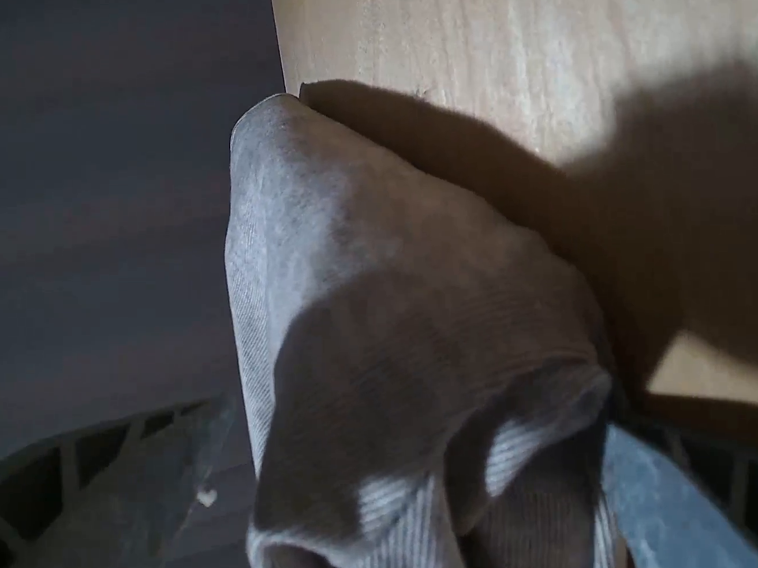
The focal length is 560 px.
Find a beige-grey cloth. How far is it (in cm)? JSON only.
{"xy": [437, 549], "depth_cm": 8.6}
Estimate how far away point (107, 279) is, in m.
0.81
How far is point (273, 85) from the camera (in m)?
0.81
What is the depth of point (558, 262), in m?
0.11
